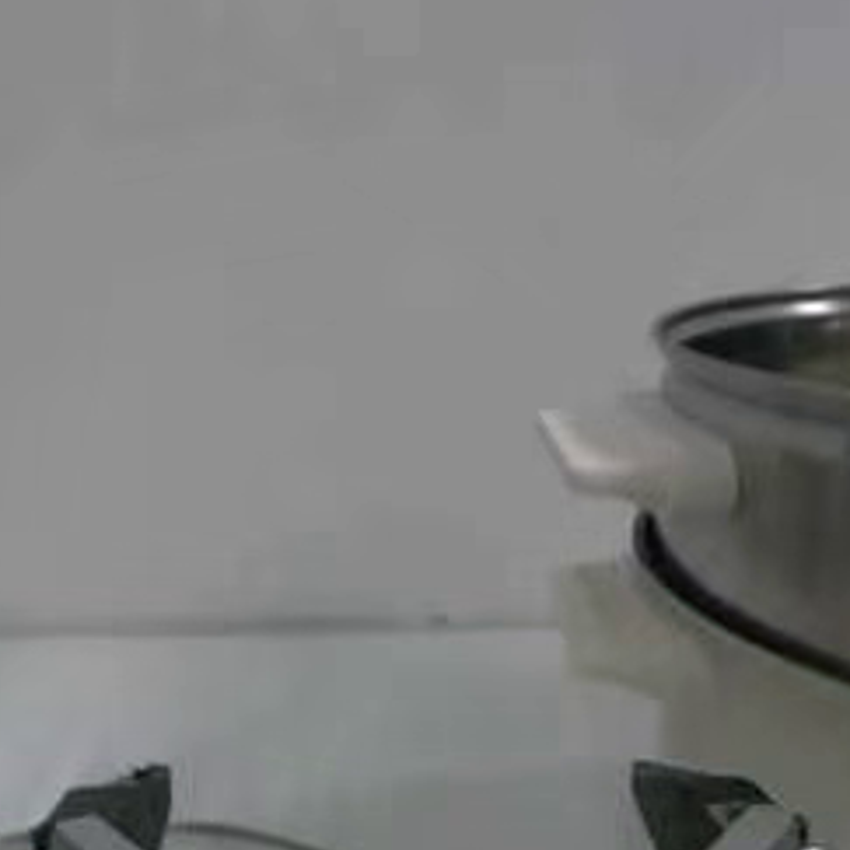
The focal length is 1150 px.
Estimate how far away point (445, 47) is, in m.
0.610
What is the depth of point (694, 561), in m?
0.342
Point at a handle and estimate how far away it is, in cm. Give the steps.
Location: (634, 452)
Edges: (554, 452), (729, 452)
Size in pixels = 729 − 554 = 175 px
Physical size ≈ 4.9 cm
Distance from the camera = focal length × physical size / size in pixels = 1150 × 4.9 / 175 = 32.2 cm
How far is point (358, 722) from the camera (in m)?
0.594
